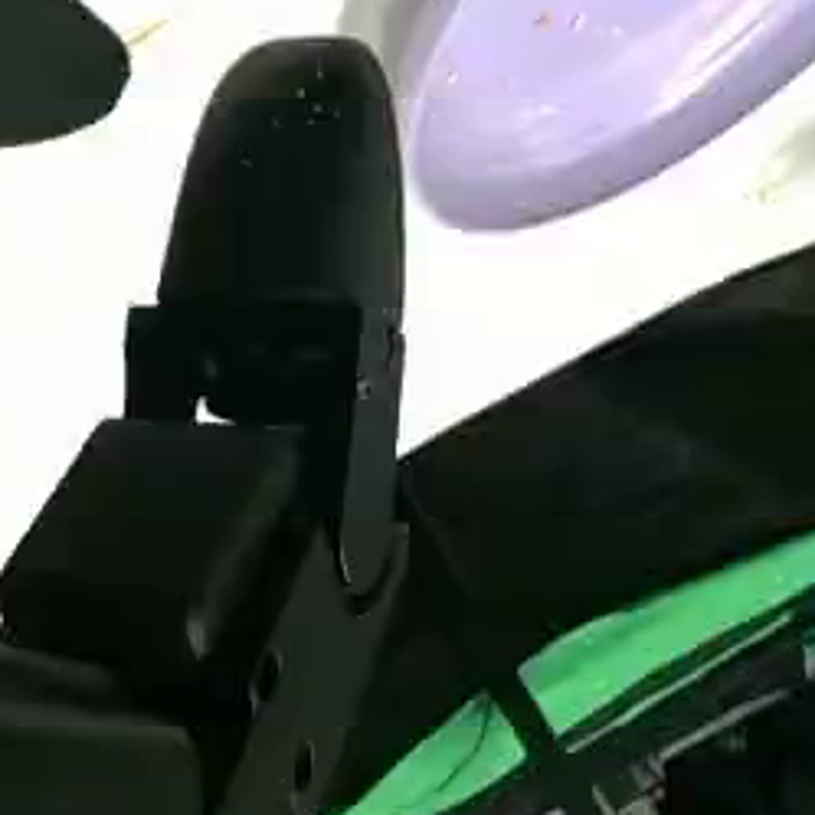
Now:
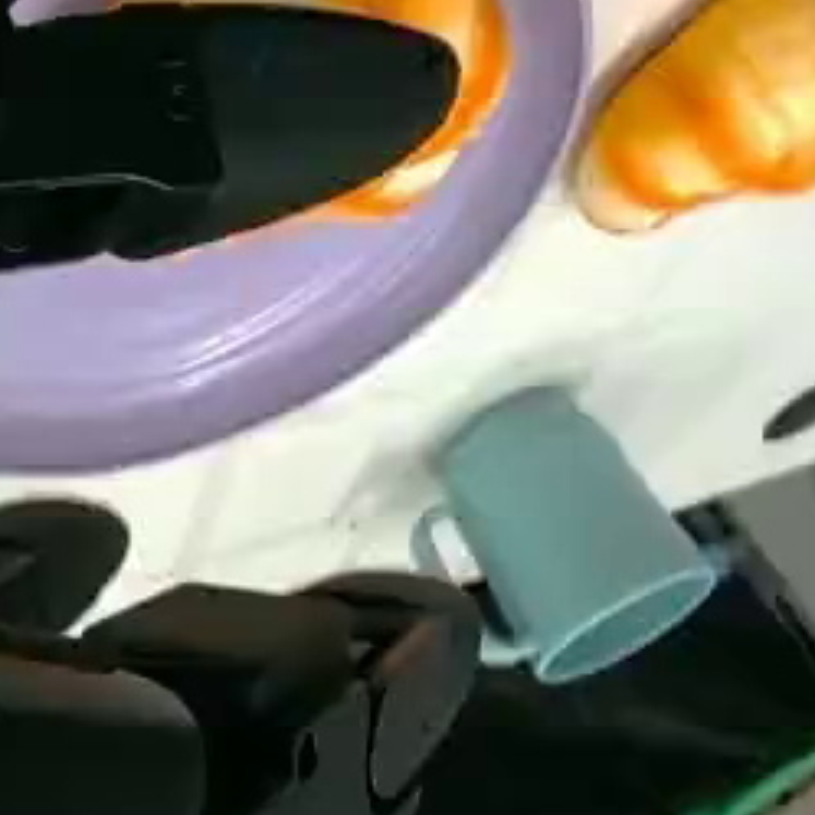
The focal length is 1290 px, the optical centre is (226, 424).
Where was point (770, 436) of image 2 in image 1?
out of view
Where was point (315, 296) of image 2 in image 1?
[759, 10]
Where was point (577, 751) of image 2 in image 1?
out of view
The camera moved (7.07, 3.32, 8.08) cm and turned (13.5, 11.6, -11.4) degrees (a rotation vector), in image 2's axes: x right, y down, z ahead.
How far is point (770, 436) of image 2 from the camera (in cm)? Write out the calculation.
Same point in image 1: out of view, so can't triangulate
Depth by eye ≈ 65.6 cm
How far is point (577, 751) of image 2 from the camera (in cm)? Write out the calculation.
Same point in image 1: out of view, so can't triangulate
Depth by eye ≈ 93.7 cm
